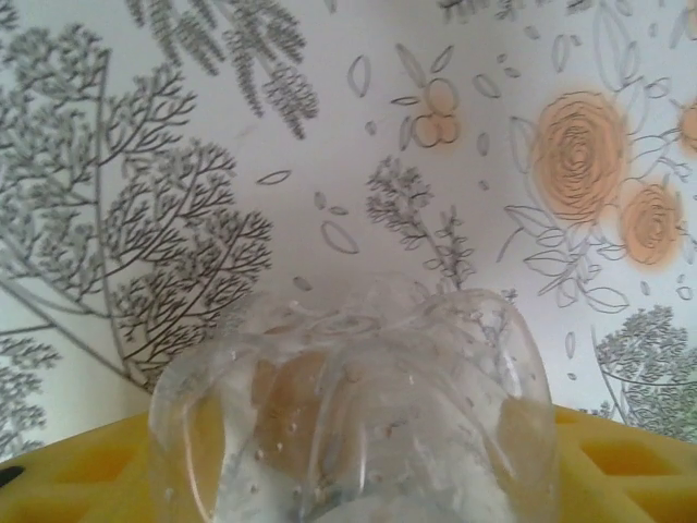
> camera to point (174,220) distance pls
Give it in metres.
Approximately 0.090 m.
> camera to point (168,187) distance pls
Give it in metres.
Approximately 0.089 m.
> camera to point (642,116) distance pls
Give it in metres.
Approximately 0.136 m.
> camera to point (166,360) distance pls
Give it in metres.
Approximately 0.093 m.
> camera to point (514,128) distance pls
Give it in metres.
Approximately 0.119 m.
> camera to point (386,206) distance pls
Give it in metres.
Approximately 0.108 m.
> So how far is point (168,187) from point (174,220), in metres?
Around 0.007 m.
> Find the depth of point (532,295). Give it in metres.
0.129 m.
